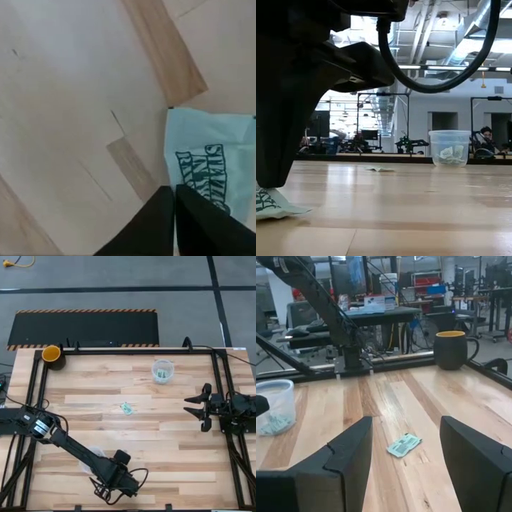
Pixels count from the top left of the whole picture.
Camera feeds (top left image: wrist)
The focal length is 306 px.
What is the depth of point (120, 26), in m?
0.097
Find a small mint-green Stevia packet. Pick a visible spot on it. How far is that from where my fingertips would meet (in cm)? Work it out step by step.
Where the fingertips would meet: at (177, 200), depth ≈ 11.0 cm
Small mint-green Stevia packet: at (214, 166), depth ≈ 10.6 cm
Ahead = object depth - fingertip depth = 10.6 - 11.0 = -0.4 cm
Right of the fingertips ≈ 1.3 cm
Down from the fingertips ≈ -1.2 cm
Total distance = sqrt(ahead^2 + right^2 + down^2) = sqrt((-0.4)^2 + 1.3^2 + (-1.2)^2) = 1.8 cm
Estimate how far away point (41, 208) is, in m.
0.121
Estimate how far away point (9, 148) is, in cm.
11.3
